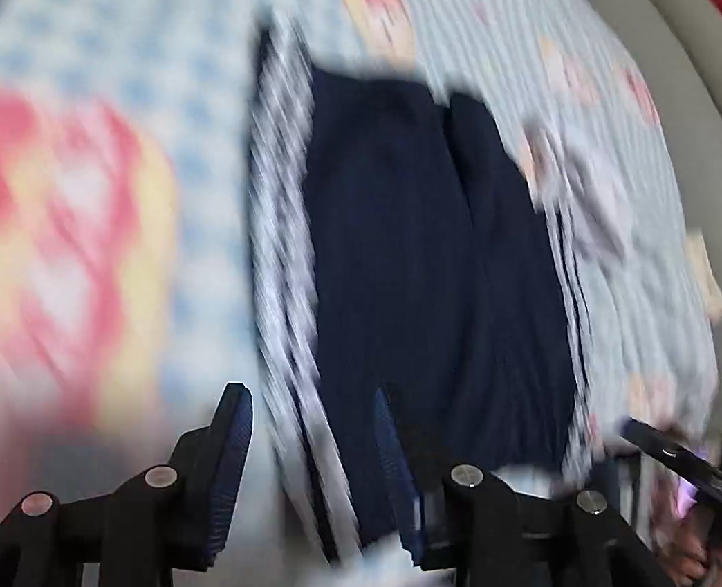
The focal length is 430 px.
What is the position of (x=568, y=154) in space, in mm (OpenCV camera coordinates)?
(232, -149, 413)

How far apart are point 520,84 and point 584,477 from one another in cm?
49.2

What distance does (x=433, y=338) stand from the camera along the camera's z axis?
23.6cm

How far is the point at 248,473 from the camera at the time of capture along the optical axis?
146 millimetres

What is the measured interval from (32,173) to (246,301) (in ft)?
0.319

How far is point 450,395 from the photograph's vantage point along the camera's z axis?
23.4 cm

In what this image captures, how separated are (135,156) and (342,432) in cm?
14.5

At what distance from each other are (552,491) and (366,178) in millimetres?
301

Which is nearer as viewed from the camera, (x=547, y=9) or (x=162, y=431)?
(x=162, y=431)

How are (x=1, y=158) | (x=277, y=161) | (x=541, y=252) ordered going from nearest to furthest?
(x=1, y=158) < (x=277, y=161) < (x=541, y=252)

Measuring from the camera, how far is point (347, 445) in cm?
18.4

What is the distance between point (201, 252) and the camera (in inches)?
6.02

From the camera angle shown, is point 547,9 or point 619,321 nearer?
point 619,321

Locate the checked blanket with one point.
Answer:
(153, 34)

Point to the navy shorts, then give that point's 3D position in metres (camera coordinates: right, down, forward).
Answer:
(430, 269), at (0.041, -0.014, 0.248)

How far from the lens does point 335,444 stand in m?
0.180

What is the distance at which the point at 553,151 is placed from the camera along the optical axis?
0.428m

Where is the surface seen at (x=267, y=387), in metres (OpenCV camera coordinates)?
(-0.037, 0.037, 0.163)

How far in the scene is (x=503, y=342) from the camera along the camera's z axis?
0.283 meters
